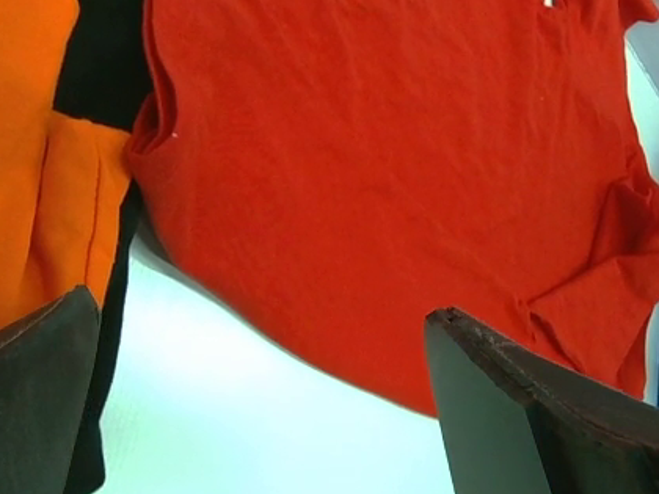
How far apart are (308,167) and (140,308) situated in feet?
0.388

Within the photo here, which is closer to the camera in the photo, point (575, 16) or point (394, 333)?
point (394, 333)

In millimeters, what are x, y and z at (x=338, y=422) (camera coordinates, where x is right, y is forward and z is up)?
(4, 331, -94)

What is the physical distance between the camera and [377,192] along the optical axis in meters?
0.359

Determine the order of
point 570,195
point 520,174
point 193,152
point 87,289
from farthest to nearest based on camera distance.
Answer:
point 570,195 > point 520,174 > point 193,152 > point 87,289

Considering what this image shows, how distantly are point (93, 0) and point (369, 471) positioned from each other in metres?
0.275

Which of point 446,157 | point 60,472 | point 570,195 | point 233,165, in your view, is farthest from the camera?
point 570,195

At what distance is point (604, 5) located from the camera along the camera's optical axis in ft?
1.913

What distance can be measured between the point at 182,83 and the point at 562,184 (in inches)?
16.53

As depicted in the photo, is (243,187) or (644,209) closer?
(243,187)

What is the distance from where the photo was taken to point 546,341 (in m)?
0.496

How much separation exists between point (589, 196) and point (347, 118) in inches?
12.77

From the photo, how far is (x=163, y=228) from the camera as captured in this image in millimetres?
226

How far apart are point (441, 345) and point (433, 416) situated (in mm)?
265

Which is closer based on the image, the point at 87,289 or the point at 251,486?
the point at 87,289

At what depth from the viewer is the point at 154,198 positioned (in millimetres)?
206

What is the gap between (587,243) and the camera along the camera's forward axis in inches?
22.30

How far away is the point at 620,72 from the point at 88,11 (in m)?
0.593

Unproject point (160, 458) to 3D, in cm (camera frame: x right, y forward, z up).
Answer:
(-7.1, 25.4, -8.9)

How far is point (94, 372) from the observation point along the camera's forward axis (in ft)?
0.661

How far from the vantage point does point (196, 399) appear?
26.8 cm

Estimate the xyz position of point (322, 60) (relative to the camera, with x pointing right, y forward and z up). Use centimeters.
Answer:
(-0.4, 33.1, 10.1)

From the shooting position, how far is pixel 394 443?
0.364 m
